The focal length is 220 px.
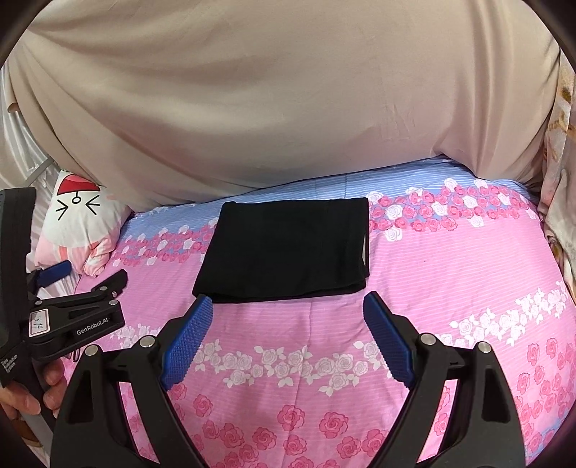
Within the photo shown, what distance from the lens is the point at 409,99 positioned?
0.895 feet

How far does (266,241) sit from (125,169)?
18.59 inches

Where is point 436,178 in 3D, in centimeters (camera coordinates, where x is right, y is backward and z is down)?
(33.3, -40.7, -12.5)

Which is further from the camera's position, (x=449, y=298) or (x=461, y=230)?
(x=461, y=230)

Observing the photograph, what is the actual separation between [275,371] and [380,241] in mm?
268

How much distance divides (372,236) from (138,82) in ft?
1.68

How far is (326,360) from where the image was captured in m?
0.26

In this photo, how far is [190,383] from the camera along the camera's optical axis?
0.27m

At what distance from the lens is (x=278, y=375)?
0.26 meters

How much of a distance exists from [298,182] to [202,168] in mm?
230

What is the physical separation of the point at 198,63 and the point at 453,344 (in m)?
0.54

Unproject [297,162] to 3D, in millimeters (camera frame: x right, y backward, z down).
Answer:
(19, -412, -138)

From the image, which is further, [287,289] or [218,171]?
[218,171]

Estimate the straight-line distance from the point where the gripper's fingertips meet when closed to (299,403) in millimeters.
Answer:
201

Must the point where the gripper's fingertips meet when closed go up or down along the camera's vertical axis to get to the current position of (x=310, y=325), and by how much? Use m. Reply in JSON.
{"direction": "down", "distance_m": 0.094}

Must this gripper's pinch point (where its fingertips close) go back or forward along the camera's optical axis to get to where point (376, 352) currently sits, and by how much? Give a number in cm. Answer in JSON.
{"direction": "forward", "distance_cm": 11.5}

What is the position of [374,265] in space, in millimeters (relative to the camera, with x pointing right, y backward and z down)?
(139, -336, 49)

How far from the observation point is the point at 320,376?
24.3 centimetres

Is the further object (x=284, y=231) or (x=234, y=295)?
(x=284, y=231)

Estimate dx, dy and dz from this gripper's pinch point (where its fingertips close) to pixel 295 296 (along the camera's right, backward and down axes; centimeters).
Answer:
(1.1, -20.6, 5.9)

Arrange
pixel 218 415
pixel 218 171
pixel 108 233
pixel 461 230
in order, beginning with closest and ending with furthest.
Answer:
1. pixel 218 415
2. pixel 461 230
3. pixel 218 171
4. pixel 108 233

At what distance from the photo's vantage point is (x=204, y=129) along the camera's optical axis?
341 mm

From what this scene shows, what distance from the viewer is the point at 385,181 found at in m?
0.44

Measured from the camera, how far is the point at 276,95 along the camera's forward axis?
0.956 ft

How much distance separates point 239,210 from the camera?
1.631ft

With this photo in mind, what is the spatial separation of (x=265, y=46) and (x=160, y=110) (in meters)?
0.22

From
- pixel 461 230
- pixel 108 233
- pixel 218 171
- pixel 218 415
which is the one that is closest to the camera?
pixel 218 415
